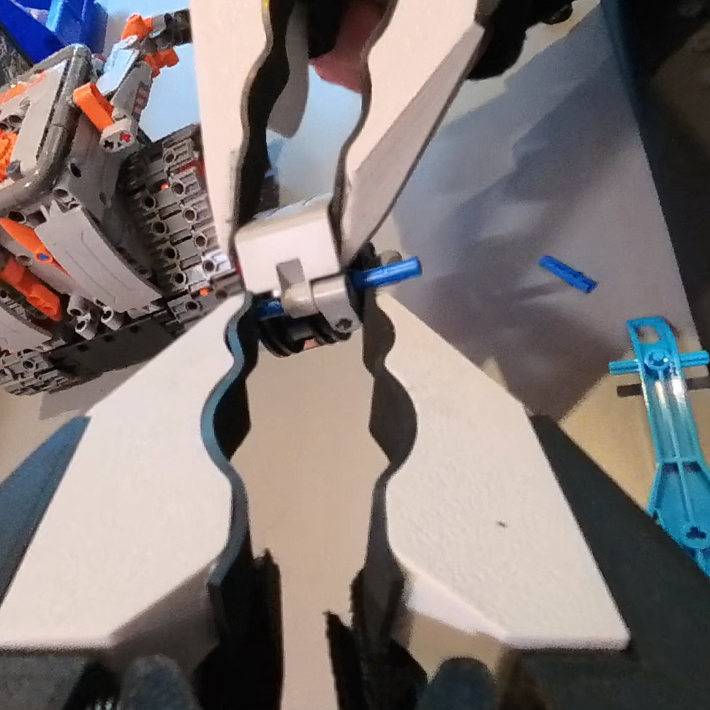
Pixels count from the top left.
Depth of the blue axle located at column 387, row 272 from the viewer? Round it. roughly 15 cm
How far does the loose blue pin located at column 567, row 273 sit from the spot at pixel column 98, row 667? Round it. roughly 22 cm
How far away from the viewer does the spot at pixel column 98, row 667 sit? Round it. roughly 6 cm
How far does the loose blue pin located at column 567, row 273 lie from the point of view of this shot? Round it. roughly 24 cm
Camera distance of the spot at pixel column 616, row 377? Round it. roughly 21 cm
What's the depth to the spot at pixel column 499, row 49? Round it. roughly 17 cm
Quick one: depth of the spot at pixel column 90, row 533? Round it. roughly 7 cm
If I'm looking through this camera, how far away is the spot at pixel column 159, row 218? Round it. roughly 26 cm
